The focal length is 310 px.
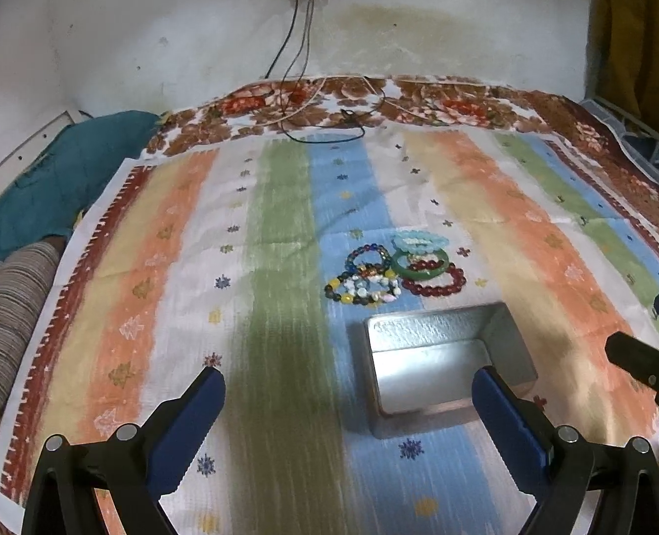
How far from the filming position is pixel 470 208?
1.439 ft

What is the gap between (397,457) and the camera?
0.218 metres

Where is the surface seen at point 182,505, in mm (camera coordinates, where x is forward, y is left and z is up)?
(174, 129, -195)

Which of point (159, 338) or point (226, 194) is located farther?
point (226, 194)

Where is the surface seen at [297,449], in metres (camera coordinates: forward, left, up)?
(0.221, 0.029, -0.151)

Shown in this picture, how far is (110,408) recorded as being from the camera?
22.3 cm

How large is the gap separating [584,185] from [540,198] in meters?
0.270

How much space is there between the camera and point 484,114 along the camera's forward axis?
2.403 ft

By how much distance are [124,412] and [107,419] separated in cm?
2.4

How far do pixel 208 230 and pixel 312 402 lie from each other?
10.39 inches

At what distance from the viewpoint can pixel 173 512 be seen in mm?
168

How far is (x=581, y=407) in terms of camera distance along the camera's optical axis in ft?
0.744

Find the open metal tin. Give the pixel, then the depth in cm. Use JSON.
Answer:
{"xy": [442, 355], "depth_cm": 27.6}

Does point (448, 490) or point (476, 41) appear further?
point (476, 41)

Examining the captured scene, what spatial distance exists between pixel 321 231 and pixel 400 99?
0.579 meters

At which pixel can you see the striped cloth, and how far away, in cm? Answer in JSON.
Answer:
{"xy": [185, 236], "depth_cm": 38.2}

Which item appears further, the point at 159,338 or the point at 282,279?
the point at 282,279

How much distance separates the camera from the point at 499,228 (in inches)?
16.29

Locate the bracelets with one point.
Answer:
(395, 273)

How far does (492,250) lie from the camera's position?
383 millimetres
